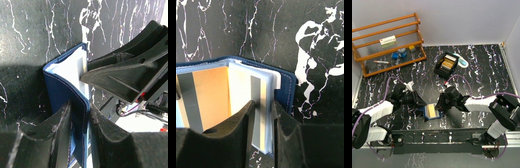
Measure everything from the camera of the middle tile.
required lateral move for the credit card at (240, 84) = Left.
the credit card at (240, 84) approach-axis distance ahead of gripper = 20 millimetres.
